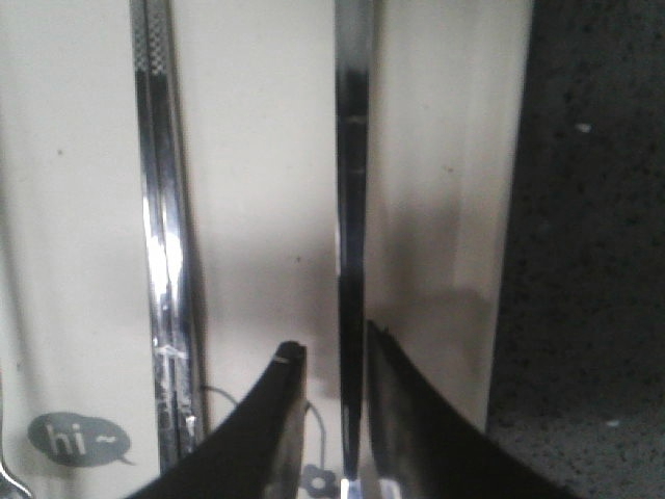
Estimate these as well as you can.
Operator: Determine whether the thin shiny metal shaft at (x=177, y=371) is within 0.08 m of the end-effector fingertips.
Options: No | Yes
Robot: Yes
